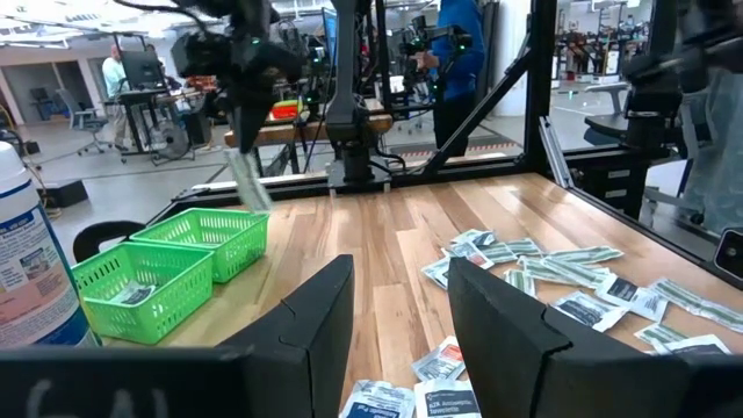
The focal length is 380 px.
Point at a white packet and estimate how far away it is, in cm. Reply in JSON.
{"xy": [377, 400], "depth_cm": 29.2}
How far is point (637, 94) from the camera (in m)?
0.77
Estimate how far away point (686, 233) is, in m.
2.47
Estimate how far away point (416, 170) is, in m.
0.78
